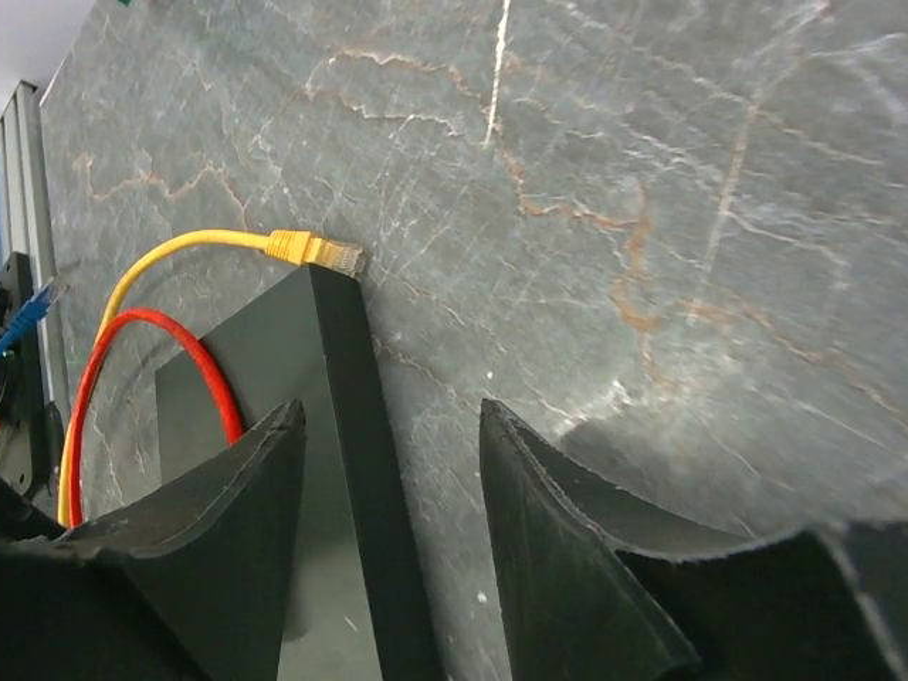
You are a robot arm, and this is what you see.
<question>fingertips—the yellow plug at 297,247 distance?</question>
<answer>~104 millimetres</answer>
